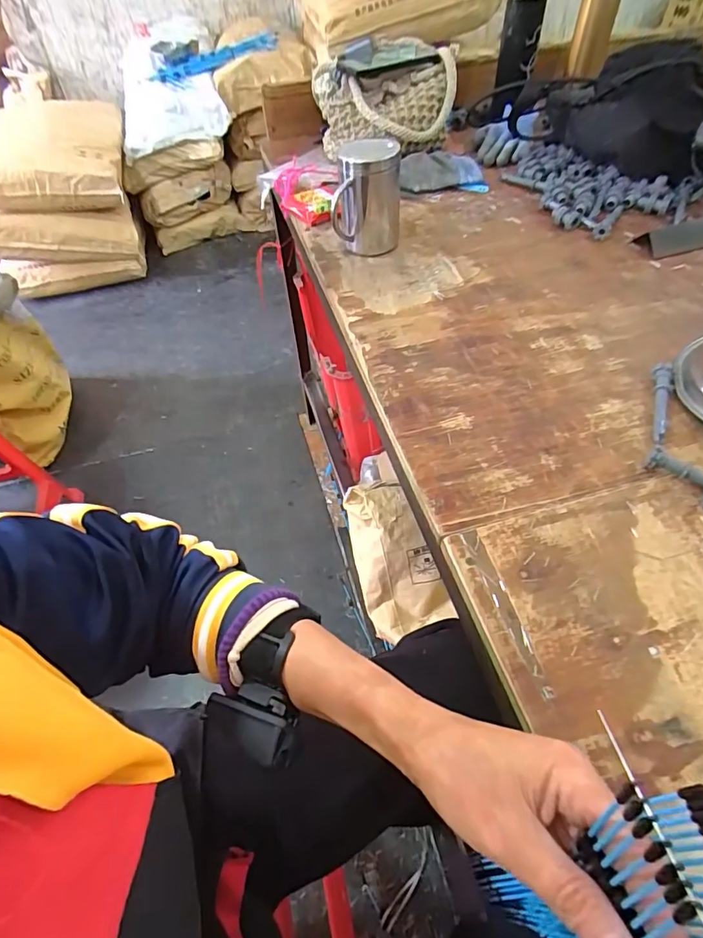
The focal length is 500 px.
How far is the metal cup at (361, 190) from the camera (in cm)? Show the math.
Opposite edges: (368, 139), (365, 257)
Real span ≈ 15.6 cm
Span in pixels = √((368 − 365)² + (257 − 139)²) = 118 px
Depth = focal length × real span / span in pixels = 500 × 15.6 / 118 = 66.1 cm
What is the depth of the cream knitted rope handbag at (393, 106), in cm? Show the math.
Opposite edges: (311, 89), (456, 89)
Real span ≈ 23.8 cm
Span in pixels = 456 − 311 = 145 px
Depth = focal length × real span / span in pixels = 500 × 23.8 / 145 = 82.1 cm
